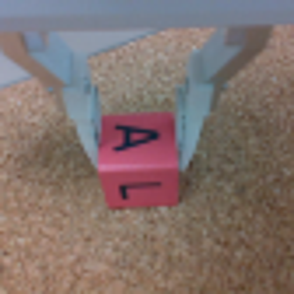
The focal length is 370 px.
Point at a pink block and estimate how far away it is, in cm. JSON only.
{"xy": [138, 166], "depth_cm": 16.9}
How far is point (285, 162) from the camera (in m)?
0.199
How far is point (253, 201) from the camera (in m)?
0.185
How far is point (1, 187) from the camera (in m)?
0.200
